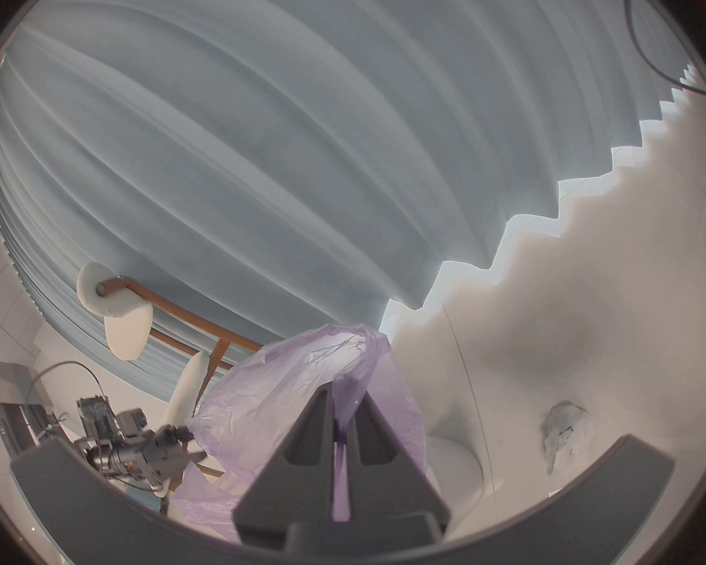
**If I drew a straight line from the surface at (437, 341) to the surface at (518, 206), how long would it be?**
37.7 cm.

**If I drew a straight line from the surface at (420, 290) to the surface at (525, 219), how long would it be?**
32.7 cm.

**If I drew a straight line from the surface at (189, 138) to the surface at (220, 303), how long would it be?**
39.3 cm.

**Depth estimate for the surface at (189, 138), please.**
25.8 cm.

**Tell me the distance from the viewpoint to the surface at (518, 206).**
39.7 cm.

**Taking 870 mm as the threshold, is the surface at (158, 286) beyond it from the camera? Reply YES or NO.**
NO.

